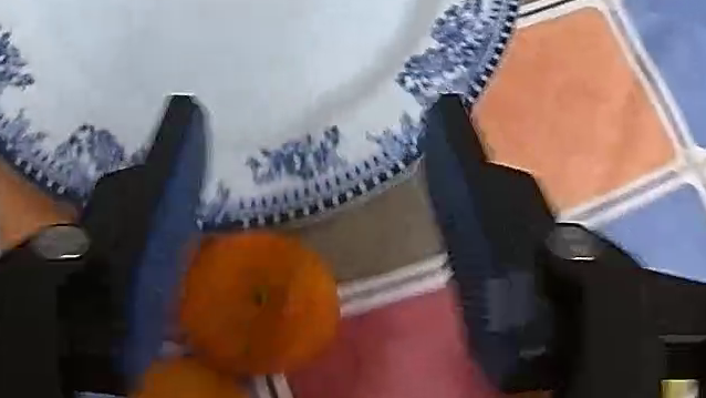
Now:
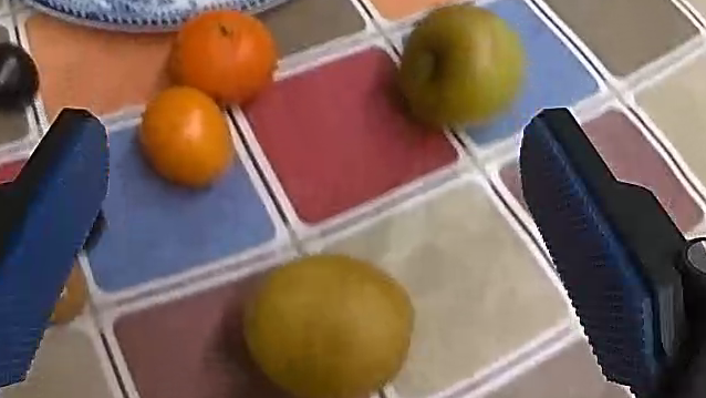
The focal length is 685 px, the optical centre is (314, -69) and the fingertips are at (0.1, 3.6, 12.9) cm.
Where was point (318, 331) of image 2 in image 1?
out of view
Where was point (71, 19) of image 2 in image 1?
[42, 194]
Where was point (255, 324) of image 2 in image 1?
out of view
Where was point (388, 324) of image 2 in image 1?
out of view
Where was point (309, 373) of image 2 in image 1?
out of view
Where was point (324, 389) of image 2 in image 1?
out of view
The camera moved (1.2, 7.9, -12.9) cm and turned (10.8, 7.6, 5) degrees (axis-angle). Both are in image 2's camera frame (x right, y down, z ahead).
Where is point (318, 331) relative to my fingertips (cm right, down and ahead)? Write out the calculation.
Match in image 1: out of view, so can't triangulate
Depth ≈ 16.2 cm
Right of the camera ≈ 0.1 cm
Down from the camera ≈ 10.8 cm
Offset = (right, down, depth) - fingertips = (0.1, 10.8, 16.2) - (0.1, 3.6, 12.9) = (0.0, 7.2, 3.3) cm
If I closed now, would that point be between the fingertips? no
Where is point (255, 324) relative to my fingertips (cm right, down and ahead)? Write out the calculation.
Match in image 1: out of view, so can't triangulate
Depth ≈ 17.2 cm
Right of the camera ≈ -1.7 cm
Down from the camera ≈ 11.2 cm
Offset = (right, down, depth) - fingertips = (-1.7, 11.2, 17.2) - (0.1, 3.6, 12.9) = (-1.8, 7.6, 4.3) cm
If I closed now, would that point be between the fingertips? no
